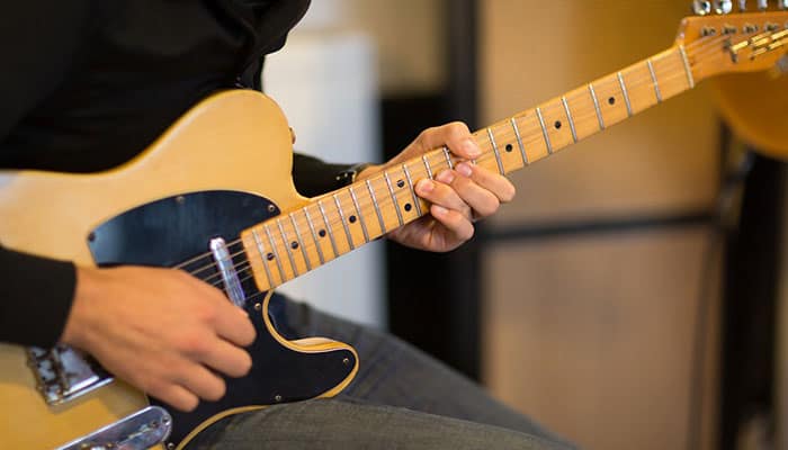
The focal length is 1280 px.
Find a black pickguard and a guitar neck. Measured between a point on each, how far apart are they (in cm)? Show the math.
Black pickguard: at (189, 241), depth ≈ 109.6 cm
Guitar neck: at (498, 147), depth ≈ 121.4 cm
Difference in the image plane ≈ 28.7 cm
Depth difference = 121.4 - 109.6 = 11.8 cm
Distance = sqrt(difference in the image plane^2 + depth difference^2) = sqrt(28.7^2 + 11.8^2) = 31.0 cm
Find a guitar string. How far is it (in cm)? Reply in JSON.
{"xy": [499, 135], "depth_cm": 121.1}
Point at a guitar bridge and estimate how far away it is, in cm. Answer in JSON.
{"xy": [64, 374], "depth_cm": 106.5}
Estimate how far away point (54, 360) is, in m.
1.061
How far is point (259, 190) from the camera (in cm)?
113.4
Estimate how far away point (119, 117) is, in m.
1.113
